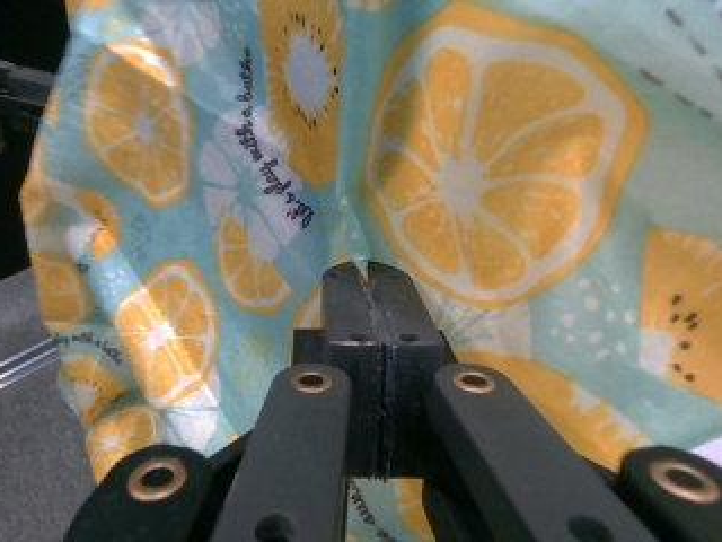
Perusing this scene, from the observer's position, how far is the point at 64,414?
102.7 centimetres

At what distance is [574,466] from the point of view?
55mm

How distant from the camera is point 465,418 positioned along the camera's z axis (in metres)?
0.06

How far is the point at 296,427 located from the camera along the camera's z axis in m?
0.06

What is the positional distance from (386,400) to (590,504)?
0.120 ft

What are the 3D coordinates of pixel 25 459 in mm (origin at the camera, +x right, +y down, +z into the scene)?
(-693, 391, 953)

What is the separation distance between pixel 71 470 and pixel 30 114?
0.98 metres

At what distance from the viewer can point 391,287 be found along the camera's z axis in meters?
0.10

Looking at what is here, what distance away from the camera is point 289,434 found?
5.9 cm

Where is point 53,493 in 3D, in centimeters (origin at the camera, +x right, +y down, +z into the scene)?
(-59.9, 43.3, 90.0)

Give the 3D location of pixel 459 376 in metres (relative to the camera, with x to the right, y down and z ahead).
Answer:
(0.014, 0.015, 0.073)

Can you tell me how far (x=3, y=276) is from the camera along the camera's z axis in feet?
3.87

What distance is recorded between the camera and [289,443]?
57mm

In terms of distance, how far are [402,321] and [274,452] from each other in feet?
0.13

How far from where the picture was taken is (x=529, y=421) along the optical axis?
0.06 m
